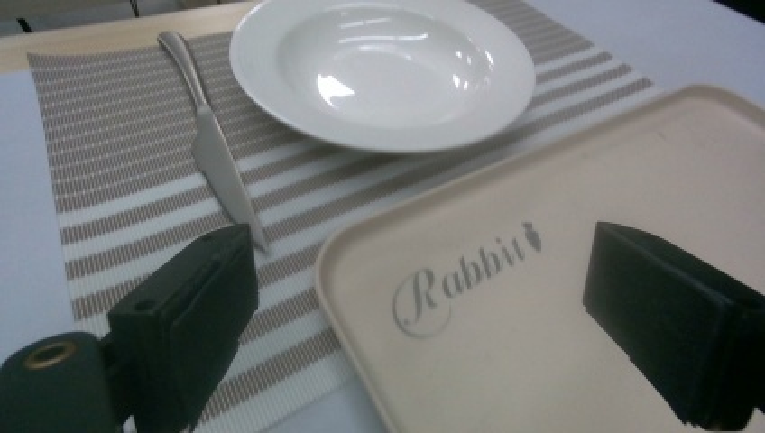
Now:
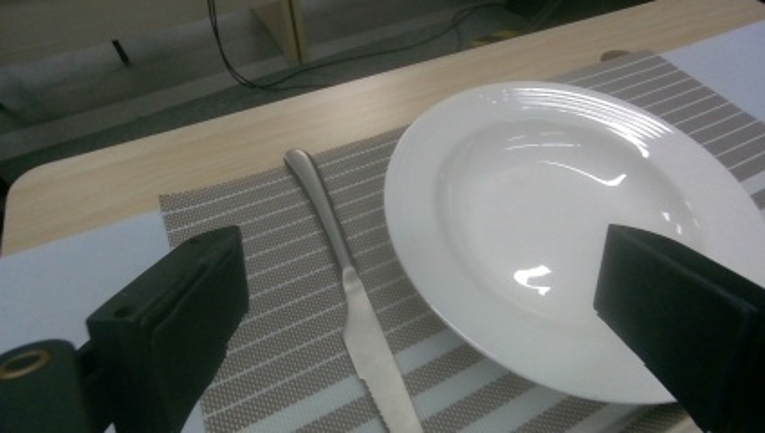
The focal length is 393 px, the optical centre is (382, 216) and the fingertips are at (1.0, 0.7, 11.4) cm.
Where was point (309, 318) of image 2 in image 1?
[164, 139]
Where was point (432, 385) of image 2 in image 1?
[264, 177]
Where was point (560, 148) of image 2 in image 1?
[377, 24]
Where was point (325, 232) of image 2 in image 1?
[188, 86]
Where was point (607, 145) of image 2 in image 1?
[415, 14]
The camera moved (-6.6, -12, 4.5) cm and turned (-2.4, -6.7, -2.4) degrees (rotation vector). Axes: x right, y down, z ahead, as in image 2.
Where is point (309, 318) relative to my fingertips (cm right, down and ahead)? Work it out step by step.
Match in image 1: (164, 139)
Lens distortion: small
Corrected for the turn = (164, 139) rotated by (2.4, 6.7, 2.4) degrees = (223, 119)
Shift in y = 119 - 318 = -199 px
Pixels from centre = 119 - 216 = -97 px
Depth = (focal length * move down - pixels from centre * move ahead) / shift = (393 * (-12) - (-97) * 4.5) / (-199) = (-4716 - (-436.5)) / (-199) = -4279.5 / (-199) = 21.5 cm
Right of the camera = (x - centre x) * depth / focal length = (309 - 382) * 21.5 / 393 = -4.0 cm
Down from the camera = (y - centre y) * depth / focal length = (318 - 216) * 21.5 / 393 = 5.6 cm
Offset = (right, down, depth) - fingertips = (-4.0, 5.6, 21.5) - (1.0, 0.7, 11.4) = (-5.0, 4.9, 10.1) cm
Is that point where the fingertips would close? no
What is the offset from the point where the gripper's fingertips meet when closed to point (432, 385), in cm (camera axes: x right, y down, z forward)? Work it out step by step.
Match in image 1: (264, 177)
Lens distortion: small
Corrected for the turn = (264, 177) rotated by (2.4, 6.7, 2.4) degrees = (314, 158)
Shift in y = 158 - 385 = -227 px
Pixels from centre = 158 - 216 = -58 px
Depth = (focal length * move down - pixels from centre * move ahead) / shift = (393 * (-12) - (-58) * 4.5) / (-227) = (-4716 - (-261)) / (-227) = -4455 / (-227) = 19.6 cm
Right of the camera = (x - centre x) * depth / focal length = (432 - 382) * 19.6 / 393 = 2.5 cm
Down from the camera = (y - centre y) * depth / focal length = (385 - 216) * 19.6 / 393 = 8.4 cm
Offset = (right, down, depth) - fingertips = (2.5, 8.4, 19.6) - (1.0, 0.7, 11.4) = (1.5, 7.7, 8.2) cm
Is that point where the fingertips would close? no
